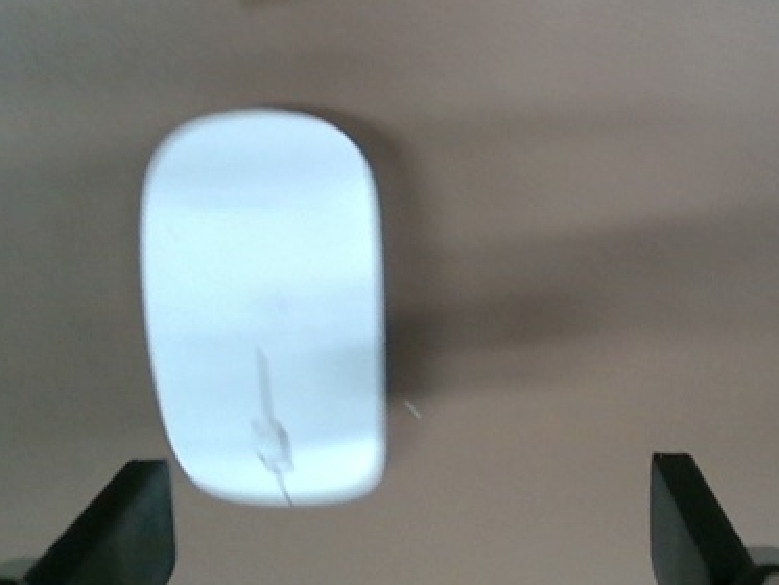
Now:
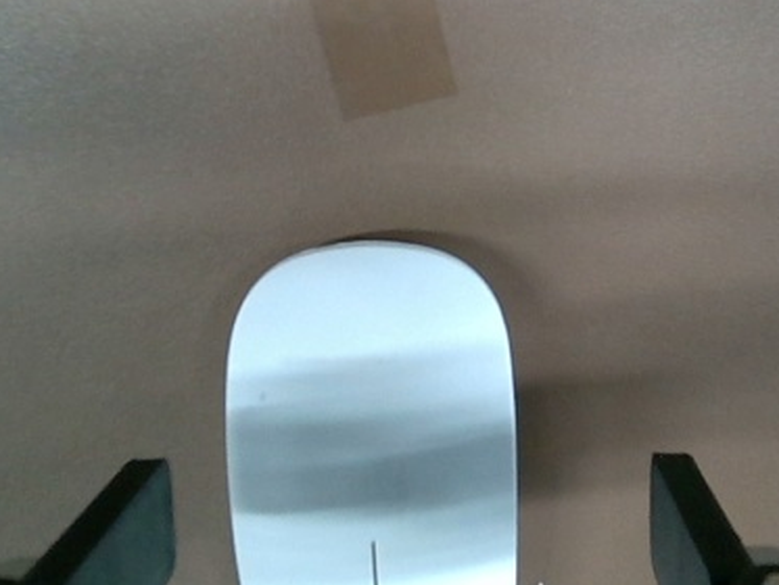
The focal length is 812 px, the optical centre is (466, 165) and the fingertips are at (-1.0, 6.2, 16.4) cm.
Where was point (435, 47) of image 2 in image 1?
out of view
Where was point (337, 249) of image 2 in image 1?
[237, 116]
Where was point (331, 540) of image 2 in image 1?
[230, 357]
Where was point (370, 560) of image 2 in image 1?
[258, 364]
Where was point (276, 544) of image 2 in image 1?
[187, 359]
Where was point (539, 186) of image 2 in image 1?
[407, 70]
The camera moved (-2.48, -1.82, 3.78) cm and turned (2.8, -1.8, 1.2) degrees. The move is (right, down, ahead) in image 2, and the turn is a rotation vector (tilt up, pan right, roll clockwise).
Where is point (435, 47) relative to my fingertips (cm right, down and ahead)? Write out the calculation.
In image 1: out of view, so can't triangulate
Depth: about 16.3 cm
Right of the camera = (x - centre x) * depth / focal length = (435 - 466) * 16.3 / 812 = -0.6 cm
Down from the camera = (y - centre y) * depth / focal length = (47 - 165) * 16.3 / 812 = -2.4 cm
Offset = (right, down, depth) - fingertips = (-0.6, -2.4, 16.3) - (-1.0, 6.2, 16.4) = (0.4, -8.6, -0.1) cm
Would closing now pinch that exact spot? no
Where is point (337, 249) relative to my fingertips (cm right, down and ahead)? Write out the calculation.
In image 1: (237, 116)
Lens distortion: small
With the camera's turn undone = (237, 116) rotated by (-2.8, 1.8, -1.2) degrees = (264, 160)
Parallax in y = 160 - 249 = -89 px
Pixels from centre = 160 - 165 = -5 px
Depth = (focal length * move down - pixels from centre * move ahead) / parallax = (812 * (-1.82) - (-5) * 3.78) / (-89) = (-1477.84 - (-18.9)) / (-89) = -1458.94 / (-89) = 16.4 cm
Right of the camera = (x - centre x) * depth / focal length = (337 - 466) * 16.4 / 812 = -2.6 cm
Down from the camera = (y - centre y) * depth / focal length = (249 - 165) * 16.4 / 812 = 1.7 cm
Offset = (right, down, depth) - fingertips = (-2.6, 1.7, 16.4) - (-1.0, 6.2, 16.4) = (-1.6, -4.5, 0.0) cm
Would closing now pinch that exact spot? no
